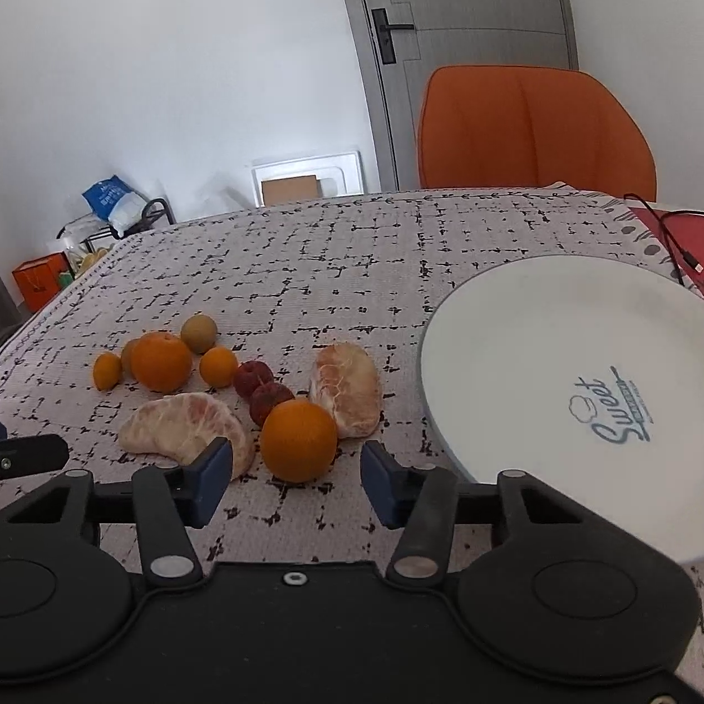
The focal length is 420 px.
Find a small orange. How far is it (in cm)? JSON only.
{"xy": [220, 363], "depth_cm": 25.3}
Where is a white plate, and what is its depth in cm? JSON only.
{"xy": [584, 373], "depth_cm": 19.2}
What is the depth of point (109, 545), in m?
0.18
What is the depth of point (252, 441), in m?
0.21
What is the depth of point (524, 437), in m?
0.17
